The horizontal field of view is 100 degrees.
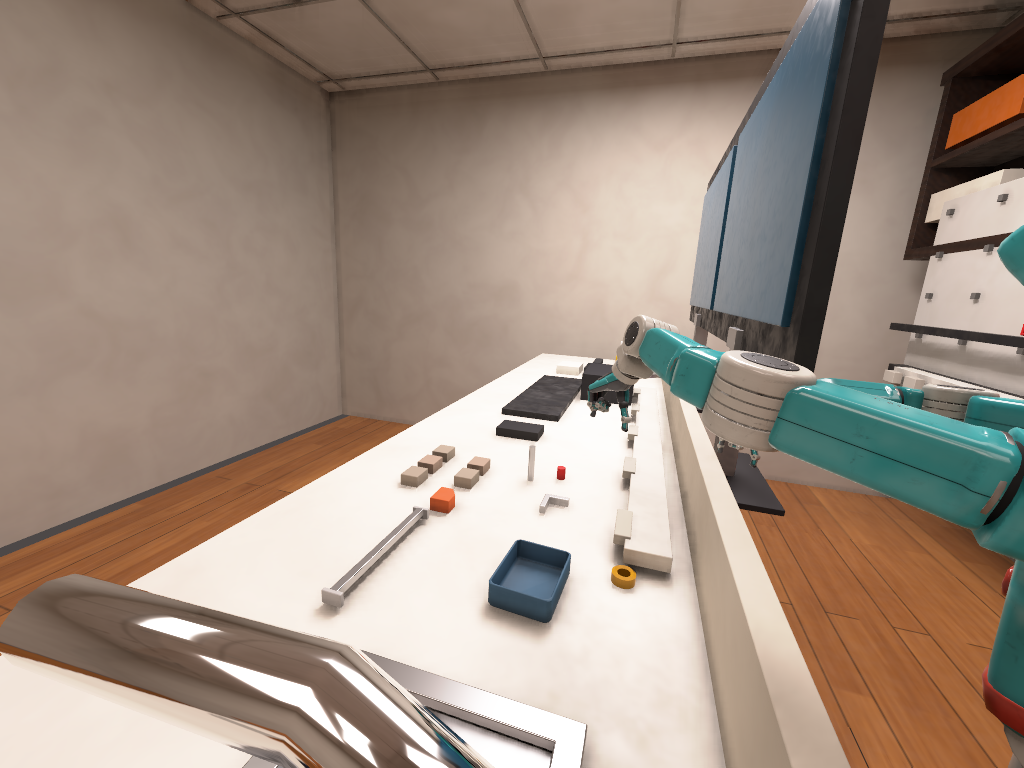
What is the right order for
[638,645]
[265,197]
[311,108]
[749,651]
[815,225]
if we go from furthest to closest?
[311,108] → [265,197] → [815,225] → [638,645] → [749,651]

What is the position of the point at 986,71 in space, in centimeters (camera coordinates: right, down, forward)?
(259.5, -170.9, 233.8)

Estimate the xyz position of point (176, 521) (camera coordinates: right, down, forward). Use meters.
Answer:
(-1.888, 0.774, 2.405)

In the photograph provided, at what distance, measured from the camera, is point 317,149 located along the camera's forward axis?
12.346 feet

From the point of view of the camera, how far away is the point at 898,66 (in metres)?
2.668

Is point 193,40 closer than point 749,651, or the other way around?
point 749,651

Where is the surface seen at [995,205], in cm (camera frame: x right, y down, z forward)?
(226.5, -83.6, 200.2)

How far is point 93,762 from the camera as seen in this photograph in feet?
1.366

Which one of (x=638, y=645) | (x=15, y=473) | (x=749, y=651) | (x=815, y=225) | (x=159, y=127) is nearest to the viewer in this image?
(x=749, y=651)

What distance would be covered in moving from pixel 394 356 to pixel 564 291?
1.761 meters

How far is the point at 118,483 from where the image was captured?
2.571 m

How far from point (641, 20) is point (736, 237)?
2.343 meters

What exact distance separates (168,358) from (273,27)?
231.6 centimetres

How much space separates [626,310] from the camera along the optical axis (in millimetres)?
3431

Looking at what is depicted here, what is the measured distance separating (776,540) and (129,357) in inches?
156.99

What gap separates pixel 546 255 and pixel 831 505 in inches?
109.44

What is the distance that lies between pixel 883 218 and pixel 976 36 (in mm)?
1054

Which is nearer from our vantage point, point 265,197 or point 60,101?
point 60,101

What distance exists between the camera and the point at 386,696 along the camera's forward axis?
14.2cm

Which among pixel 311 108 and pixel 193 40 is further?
pixel 311 108

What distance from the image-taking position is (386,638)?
0.578 meters

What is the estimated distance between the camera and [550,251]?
3.518 meters

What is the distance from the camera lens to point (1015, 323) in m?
1.821
